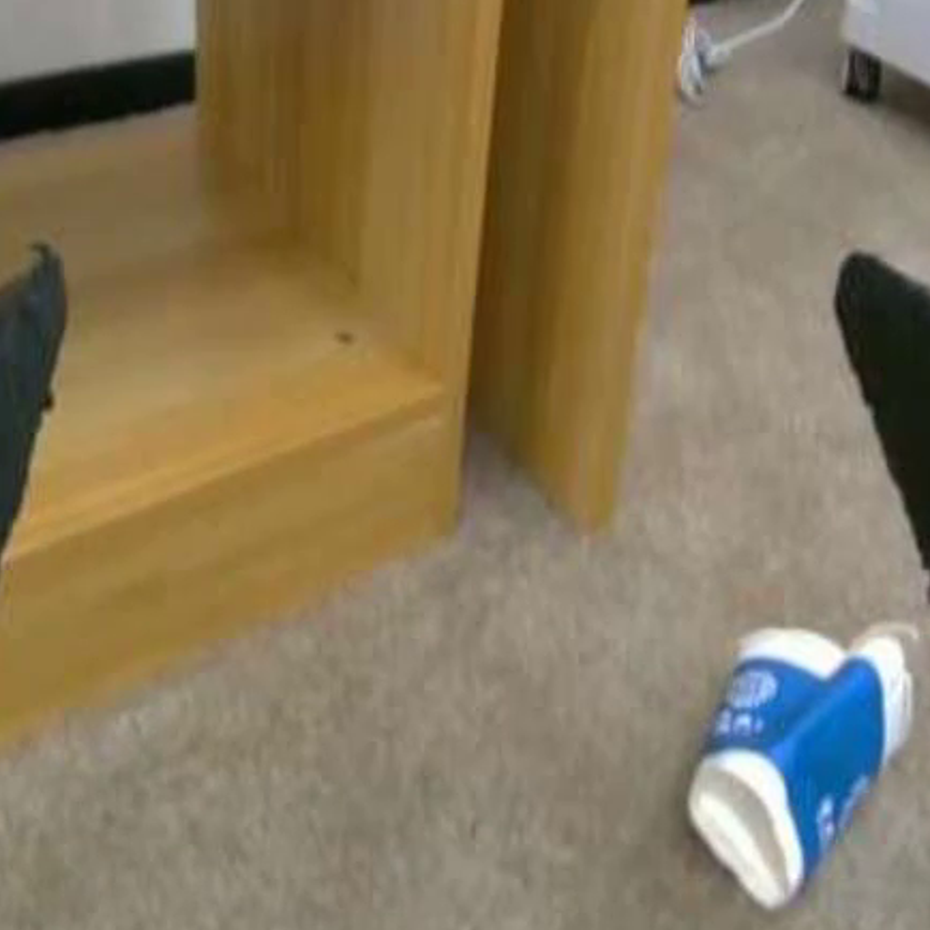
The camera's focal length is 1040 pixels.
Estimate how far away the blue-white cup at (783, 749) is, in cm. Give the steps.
Real span: about 8.7 cm
Edge pixels: (712, 722), (874, 785)
Span in the image = sqrt((874 - 712)^2 + (785 - 722)^2) = 174 px
Distance = focal length * real span / span in the image = 1040 * 8.7 / 174 = 52.0 cm
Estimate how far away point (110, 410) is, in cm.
61.9
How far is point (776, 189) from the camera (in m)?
1.154
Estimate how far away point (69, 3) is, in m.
1.104
